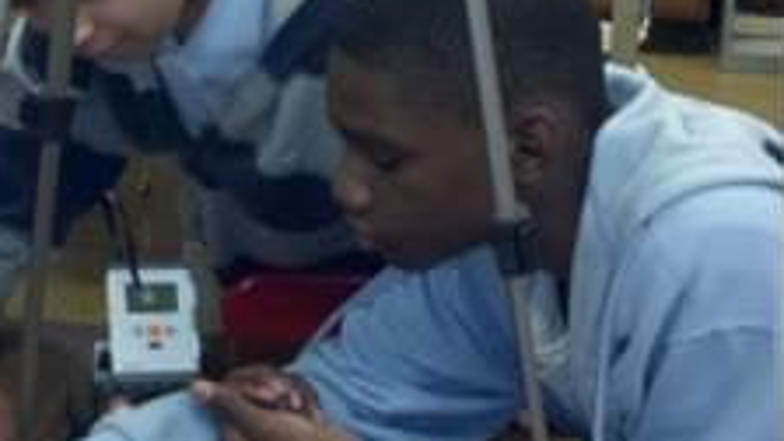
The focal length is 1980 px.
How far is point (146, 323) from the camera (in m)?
1.453
